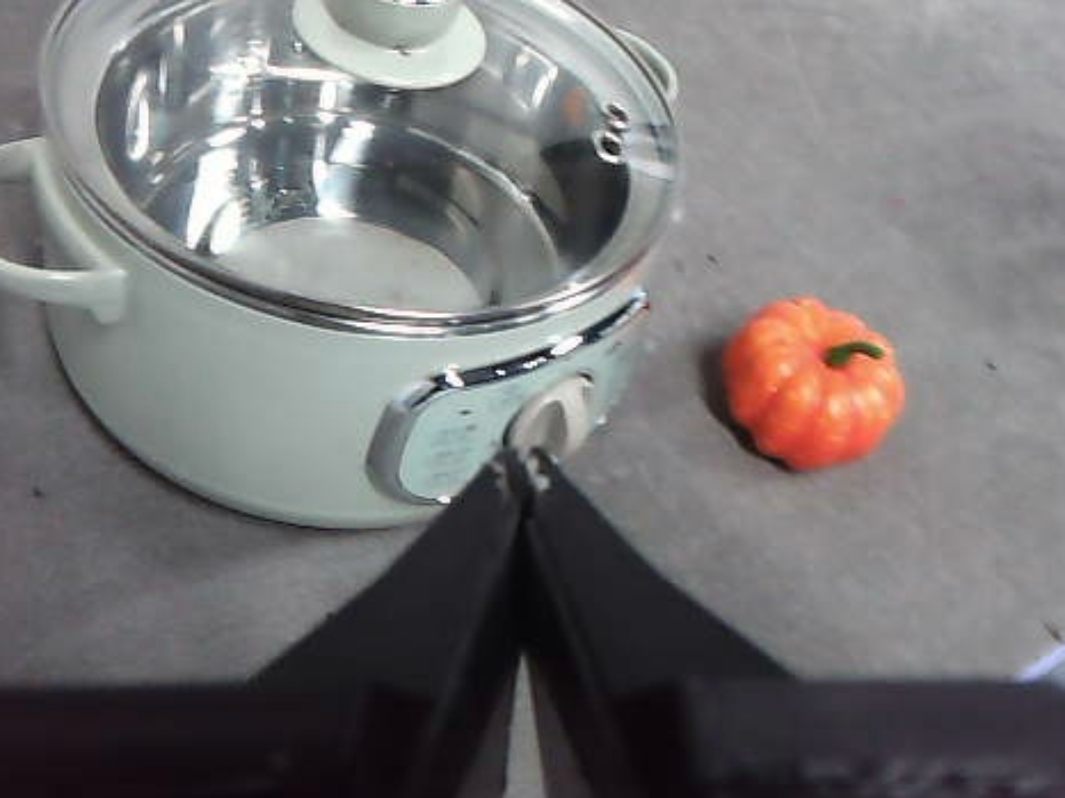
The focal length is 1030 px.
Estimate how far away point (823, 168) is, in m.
0.682
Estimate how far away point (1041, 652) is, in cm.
45.7
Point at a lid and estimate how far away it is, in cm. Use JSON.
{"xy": [348, 122], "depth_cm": 49.8}
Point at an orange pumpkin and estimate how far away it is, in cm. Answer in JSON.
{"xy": [814, 385], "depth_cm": 47.1}
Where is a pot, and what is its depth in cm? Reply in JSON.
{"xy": [348, 174], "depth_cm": 51.8}
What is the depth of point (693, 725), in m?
0.055
